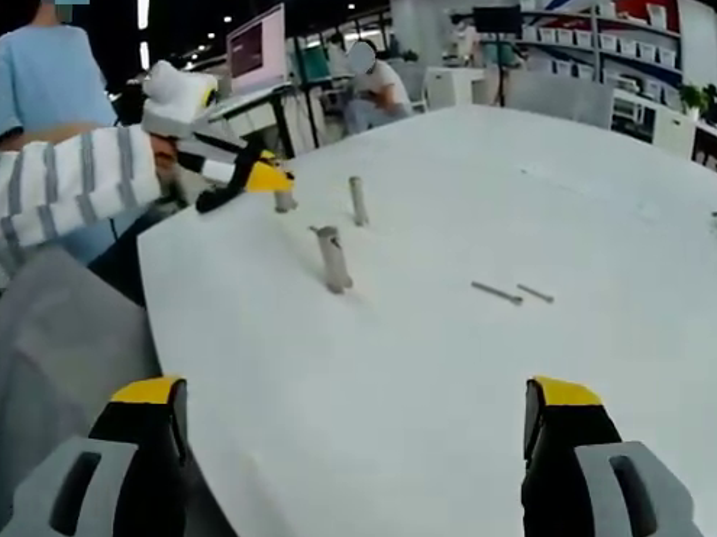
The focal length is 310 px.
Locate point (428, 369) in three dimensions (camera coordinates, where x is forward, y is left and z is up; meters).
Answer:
(0.218, -0.052, -0.076)

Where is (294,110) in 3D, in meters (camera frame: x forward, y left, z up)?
(1.912, 0.443, 1.102)

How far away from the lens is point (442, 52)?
416.2 centimetres

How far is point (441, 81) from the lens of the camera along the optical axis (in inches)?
112.15

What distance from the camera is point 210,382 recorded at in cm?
22.9

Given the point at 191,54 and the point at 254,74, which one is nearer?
the point at 254,74

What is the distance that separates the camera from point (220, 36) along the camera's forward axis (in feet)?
12.394

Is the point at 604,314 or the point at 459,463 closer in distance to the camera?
the point at 459,463

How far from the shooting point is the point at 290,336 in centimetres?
26.4

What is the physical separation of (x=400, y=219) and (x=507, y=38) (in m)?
5.414

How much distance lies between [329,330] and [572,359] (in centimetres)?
20.8

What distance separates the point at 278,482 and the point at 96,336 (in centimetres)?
22.7

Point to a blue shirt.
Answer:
(49,67)

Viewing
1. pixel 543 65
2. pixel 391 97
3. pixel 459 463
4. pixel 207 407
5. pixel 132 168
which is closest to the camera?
pixel 459 463

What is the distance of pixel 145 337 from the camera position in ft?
0.940

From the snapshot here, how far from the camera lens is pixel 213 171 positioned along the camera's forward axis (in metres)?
0.266

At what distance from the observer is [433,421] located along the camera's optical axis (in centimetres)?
18.4

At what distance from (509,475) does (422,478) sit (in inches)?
2.17
